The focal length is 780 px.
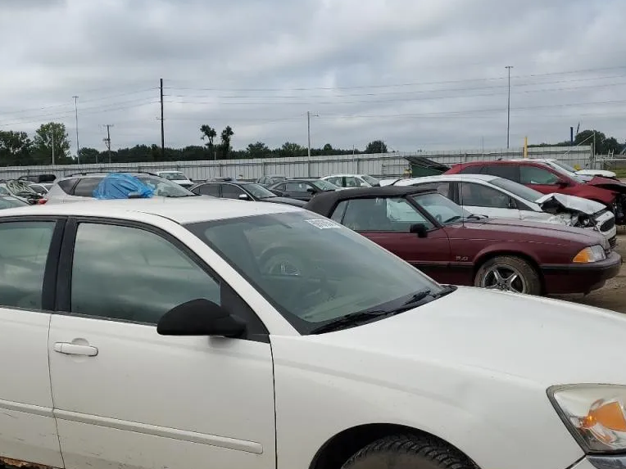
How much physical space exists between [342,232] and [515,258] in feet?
16.6

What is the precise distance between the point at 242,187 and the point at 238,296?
2042 cm

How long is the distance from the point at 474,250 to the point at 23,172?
58833 millimetres

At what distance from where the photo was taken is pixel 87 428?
3426mm

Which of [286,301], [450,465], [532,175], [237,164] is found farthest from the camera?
[237,164]

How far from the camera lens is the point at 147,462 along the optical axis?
10.9ft

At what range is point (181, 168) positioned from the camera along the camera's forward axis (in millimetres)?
57004

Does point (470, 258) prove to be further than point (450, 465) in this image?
Yes

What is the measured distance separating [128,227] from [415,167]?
110 ft

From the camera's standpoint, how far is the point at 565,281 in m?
8.61

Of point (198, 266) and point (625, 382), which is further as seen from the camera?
point (198, 266)

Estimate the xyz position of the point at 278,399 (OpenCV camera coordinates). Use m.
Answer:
(-0.14, 0.65, 3.01)

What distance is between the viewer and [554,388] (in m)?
2.71

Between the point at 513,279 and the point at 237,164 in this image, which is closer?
the point at 513,279

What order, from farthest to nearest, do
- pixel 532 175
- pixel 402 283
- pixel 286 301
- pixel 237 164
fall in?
1. pixel 237 164
2. pixel 532 175
3. pixel 402 283
4. pixel 286 301

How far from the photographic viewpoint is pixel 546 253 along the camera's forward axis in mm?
8661

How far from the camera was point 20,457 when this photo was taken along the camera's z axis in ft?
12.2

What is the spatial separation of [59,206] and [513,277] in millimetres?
6054

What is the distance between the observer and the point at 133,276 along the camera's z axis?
352cm

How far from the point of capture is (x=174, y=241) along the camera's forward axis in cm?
348

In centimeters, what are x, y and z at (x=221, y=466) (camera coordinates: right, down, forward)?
(-38, 96, 315)

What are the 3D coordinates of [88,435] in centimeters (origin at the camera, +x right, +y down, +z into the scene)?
(-102, 91, 344)

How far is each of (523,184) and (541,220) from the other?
4479 mm
